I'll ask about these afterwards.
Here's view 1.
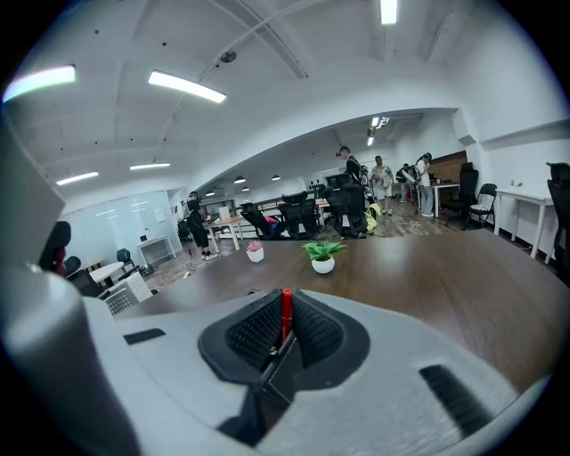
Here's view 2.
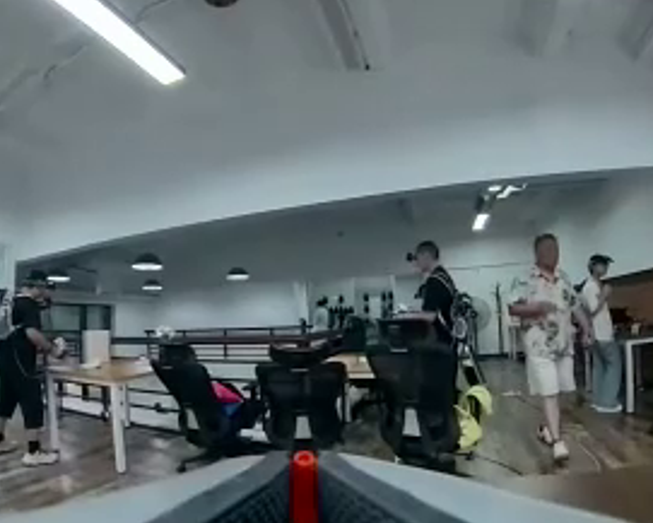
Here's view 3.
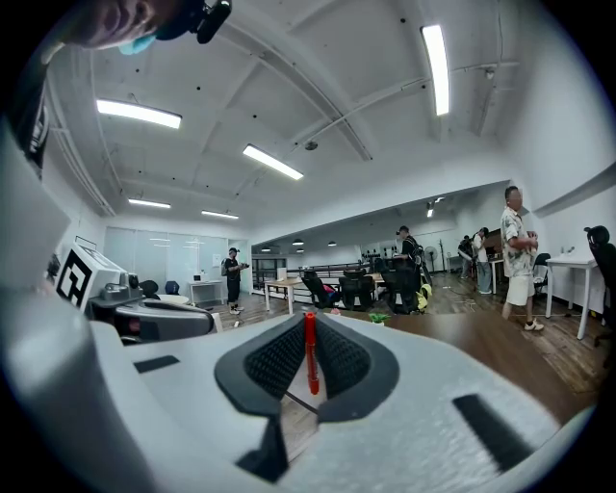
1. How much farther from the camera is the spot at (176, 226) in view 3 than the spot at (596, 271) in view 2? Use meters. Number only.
0.88
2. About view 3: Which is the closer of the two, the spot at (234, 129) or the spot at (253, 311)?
spot at (234, 129)
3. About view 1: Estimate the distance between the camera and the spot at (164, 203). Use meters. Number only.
3.95
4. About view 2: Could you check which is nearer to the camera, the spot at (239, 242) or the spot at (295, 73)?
spot at (295, 73)
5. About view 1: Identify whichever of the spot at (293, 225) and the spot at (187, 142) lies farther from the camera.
spot at (187, 142)
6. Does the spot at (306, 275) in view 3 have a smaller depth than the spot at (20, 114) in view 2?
yes
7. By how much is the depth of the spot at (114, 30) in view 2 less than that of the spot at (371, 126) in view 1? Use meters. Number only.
1.51
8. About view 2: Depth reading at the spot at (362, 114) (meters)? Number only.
3.21
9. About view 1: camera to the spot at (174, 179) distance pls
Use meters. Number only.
4.19
